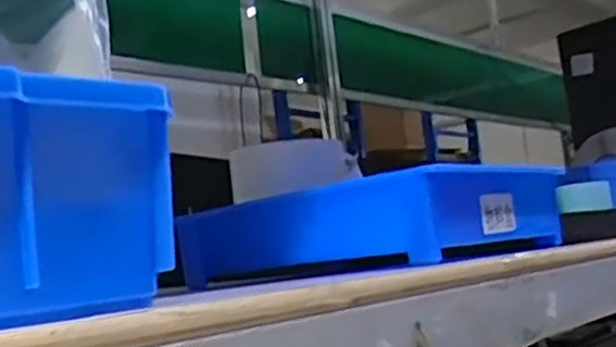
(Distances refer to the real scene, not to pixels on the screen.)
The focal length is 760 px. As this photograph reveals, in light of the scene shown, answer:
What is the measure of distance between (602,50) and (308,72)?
76.0cm

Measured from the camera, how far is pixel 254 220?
66.4cm

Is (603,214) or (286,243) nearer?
(286,243)

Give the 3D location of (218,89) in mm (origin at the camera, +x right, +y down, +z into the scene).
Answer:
(-209, -197, 1788)

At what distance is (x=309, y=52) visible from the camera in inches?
72.26

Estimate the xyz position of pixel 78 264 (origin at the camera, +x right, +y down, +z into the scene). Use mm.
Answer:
(-95, 38, 315)

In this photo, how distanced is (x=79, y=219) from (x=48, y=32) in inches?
5.05

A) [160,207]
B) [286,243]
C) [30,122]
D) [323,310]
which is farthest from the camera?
[286,243]

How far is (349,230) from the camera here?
1.934 ft

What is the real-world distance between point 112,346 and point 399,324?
0.616 ft

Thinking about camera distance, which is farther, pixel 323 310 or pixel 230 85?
pixel 230 85

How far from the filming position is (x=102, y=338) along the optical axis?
0.969ft

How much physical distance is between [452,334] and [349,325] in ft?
0.318

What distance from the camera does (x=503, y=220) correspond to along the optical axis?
59.0cm

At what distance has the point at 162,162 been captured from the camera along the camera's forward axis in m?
0.341

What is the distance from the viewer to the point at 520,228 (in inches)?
24.02

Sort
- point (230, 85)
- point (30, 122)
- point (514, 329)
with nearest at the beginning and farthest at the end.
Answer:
point (30, 122) → point (514, 329) → point (230, 85)

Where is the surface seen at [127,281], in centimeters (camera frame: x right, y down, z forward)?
(-7.8, 4.6, 32.9)

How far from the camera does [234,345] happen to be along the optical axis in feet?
1.131

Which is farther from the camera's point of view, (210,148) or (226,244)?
(210,148)

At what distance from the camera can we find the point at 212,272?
2.289ft

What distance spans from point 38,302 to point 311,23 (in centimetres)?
161.9
